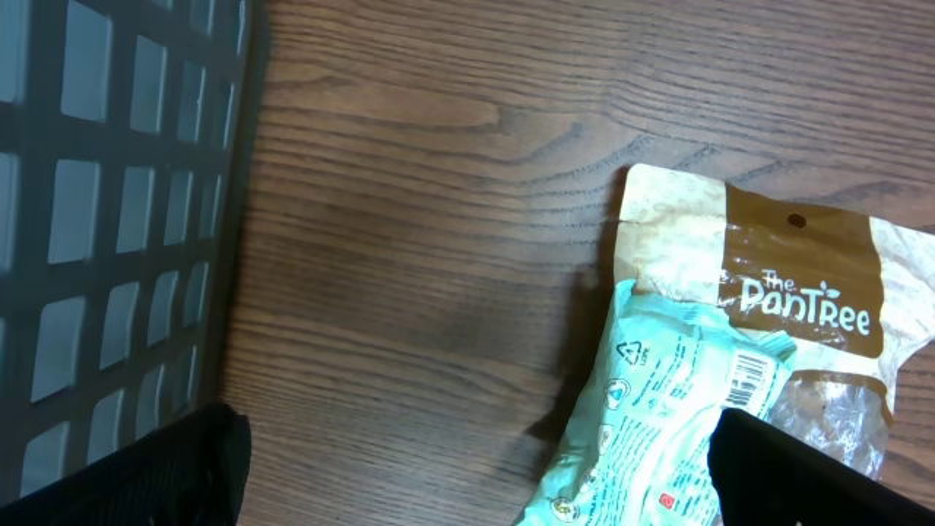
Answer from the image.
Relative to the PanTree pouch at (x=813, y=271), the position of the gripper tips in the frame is lower.
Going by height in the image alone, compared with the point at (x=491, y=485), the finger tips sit higher.
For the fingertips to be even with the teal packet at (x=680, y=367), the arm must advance 7 cm.
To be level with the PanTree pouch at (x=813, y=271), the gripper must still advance 10 cm.
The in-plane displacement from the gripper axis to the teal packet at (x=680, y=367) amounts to 8 cm to the right and 4 cm down.
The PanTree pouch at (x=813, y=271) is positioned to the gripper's right.
